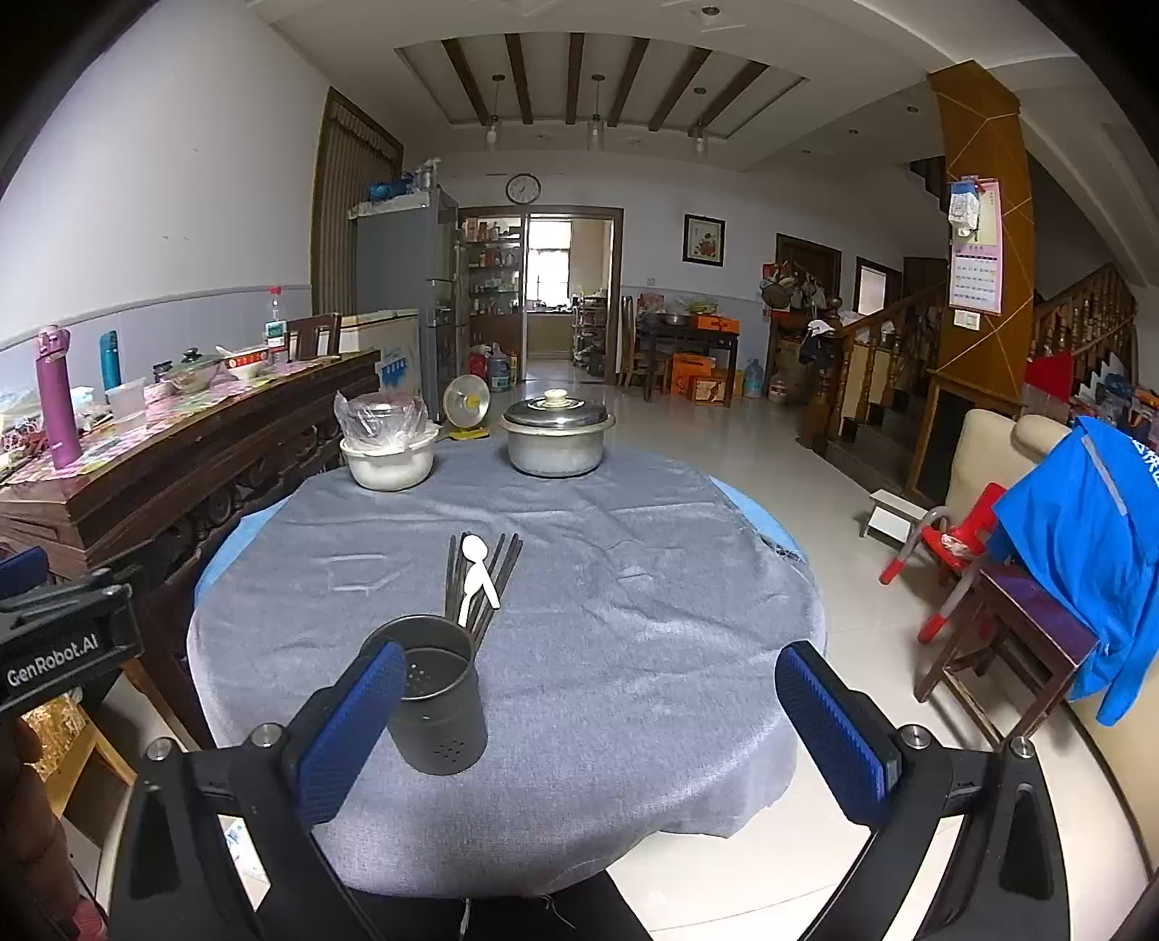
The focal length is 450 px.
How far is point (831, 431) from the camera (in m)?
3.002
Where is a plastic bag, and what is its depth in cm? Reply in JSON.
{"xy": [380, 423], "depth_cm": 67.2}
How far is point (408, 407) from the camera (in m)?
0.691
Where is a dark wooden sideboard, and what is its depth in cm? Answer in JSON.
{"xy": [263, 459], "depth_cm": 64.0}
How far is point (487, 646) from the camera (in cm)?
41.7
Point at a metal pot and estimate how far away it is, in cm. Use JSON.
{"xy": [553, 433], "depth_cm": 74.4}
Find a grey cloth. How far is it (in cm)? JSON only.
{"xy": [642, 625], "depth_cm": 45.4}
